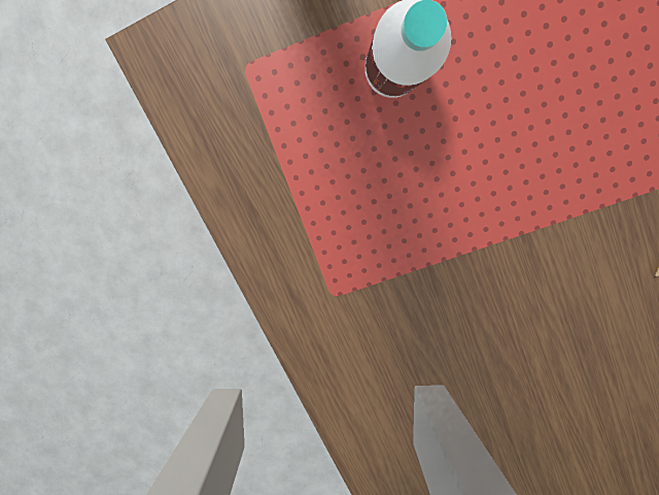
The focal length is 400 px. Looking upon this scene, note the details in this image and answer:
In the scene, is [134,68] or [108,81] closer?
[134,68]

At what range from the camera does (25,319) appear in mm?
1200

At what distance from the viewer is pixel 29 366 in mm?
1239

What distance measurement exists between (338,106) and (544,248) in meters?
0.30

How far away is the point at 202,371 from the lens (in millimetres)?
1232

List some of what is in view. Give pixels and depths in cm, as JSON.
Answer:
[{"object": "bottle", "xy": [408, 46], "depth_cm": 30.2}]

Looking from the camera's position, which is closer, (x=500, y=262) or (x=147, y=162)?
(x=500, y=262)

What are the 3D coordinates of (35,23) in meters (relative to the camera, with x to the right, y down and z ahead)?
(-0.729, -0.555, 1.001)

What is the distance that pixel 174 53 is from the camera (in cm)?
44.1

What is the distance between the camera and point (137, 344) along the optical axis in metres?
1.21

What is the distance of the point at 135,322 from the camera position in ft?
3.92

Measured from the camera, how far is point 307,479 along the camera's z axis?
4.340ft

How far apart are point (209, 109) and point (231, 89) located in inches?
1.33

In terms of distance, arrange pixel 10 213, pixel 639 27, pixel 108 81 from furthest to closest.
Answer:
pixel 10 213 → pixel 108 81 → pixel 639 27

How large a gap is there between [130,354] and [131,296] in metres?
0.19

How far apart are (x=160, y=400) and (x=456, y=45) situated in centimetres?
126.7

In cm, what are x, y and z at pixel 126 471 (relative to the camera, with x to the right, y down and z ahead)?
(-66.9, 73.7, 132.9)

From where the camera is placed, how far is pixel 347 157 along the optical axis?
46.4 centimetres
